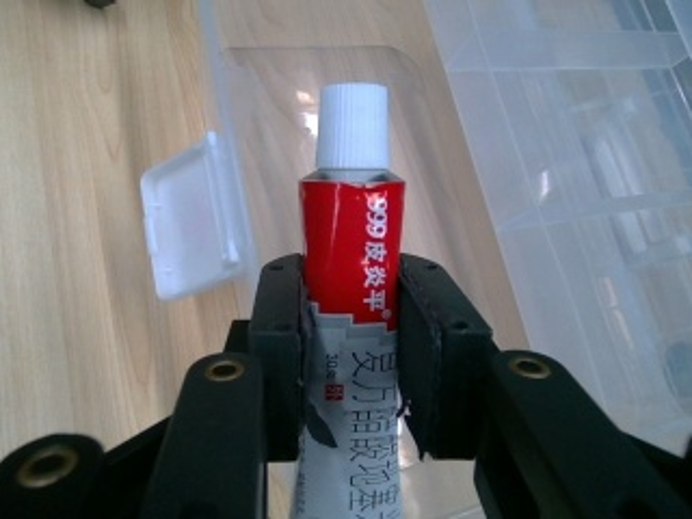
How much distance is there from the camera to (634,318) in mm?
380

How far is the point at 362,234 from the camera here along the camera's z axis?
0.289 ft

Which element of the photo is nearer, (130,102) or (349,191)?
(349,191)

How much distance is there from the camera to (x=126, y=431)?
0.248 m

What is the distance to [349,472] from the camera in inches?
3.68

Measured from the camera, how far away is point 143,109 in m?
0.300

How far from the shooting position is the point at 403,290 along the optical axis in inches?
3.60

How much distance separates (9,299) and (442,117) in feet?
1.043

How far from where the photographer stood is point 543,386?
0.067 metres

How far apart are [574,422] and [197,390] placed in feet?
0.161

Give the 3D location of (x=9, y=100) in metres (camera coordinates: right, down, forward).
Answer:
(-0.209, -0.099, 0.275)

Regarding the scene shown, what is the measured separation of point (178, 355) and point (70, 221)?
103 mm

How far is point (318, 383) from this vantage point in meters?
0.092

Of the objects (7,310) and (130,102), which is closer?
(7,310)

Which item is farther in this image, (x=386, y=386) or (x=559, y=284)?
(x=559, y=284)

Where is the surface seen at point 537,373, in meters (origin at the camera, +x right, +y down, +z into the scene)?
(0.029, 0.017, 0.073)

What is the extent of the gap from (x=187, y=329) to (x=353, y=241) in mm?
213

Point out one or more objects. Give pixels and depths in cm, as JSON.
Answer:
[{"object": "tube", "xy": [351, 254], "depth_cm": 8.8}, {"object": "box latch", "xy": [191, 217], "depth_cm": 22.3}, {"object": "open lid", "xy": [608, 163], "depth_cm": 41.5}]
